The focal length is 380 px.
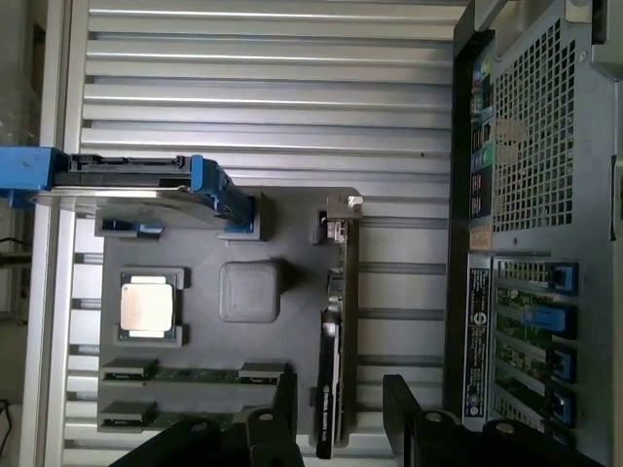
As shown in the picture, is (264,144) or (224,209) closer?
(224,209)

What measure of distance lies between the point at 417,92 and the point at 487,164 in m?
0.099

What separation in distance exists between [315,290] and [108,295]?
17.7cm

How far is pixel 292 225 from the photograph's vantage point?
1.075ft

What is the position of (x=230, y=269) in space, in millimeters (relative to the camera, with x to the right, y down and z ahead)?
(-39, 15, 185)

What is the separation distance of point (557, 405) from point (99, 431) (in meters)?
0.311

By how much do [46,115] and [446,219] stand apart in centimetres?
36.7

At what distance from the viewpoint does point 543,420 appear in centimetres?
19.6

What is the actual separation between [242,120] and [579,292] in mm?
279

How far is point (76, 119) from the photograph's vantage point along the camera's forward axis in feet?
1.115

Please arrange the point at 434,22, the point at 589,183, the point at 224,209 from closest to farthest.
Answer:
the point at 589,183, the point at 224,209, the point at 434,22

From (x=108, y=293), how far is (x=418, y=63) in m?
0.336

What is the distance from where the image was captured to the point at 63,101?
346mm

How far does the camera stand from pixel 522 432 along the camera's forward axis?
0.092 m

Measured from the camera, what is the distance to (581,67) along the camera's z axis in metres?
0.182

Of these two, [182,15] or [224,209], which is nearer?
[224,209]

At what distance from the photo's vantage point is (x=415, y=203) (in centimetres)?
33.4

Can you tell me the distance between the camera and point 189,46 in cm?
34.2

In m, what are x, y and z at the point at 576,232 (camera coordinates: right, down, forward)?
(0.127, -0.003, 0.181)

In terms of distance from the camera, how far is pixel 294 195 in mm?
329

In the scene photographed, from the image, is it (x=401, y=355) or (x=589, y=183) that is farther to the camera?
(x=401, y=355)

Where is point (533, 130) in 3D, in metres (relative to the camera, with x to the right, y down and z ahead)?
(0.131, -0.063, 0.222)

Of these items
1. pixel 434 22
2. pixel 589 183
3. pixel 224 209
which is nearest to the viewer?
pixel 589 183
